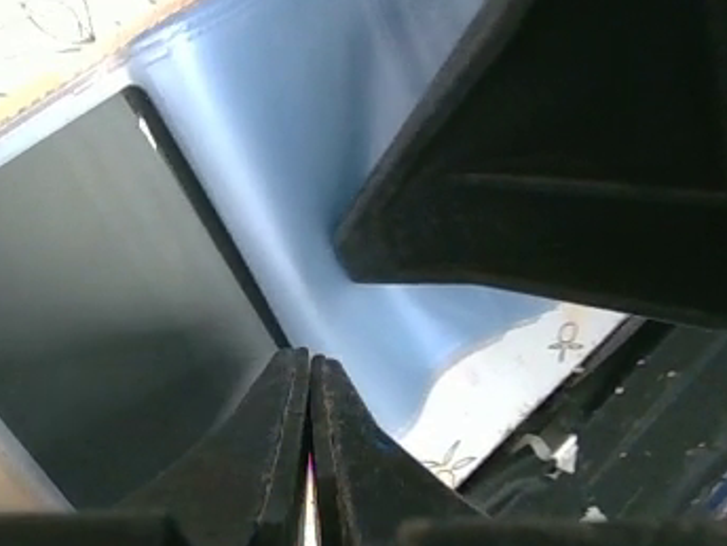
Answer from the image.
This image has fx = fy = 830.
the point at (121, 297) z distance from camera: 15.1 cm.
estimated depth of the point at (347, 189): 17.1 cm.
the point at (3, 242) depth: 14.0 cm.
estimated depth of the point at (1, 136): 14.1 cm.
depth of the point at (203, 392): 16.3 cm.
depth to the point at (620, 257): 13.7 cm.
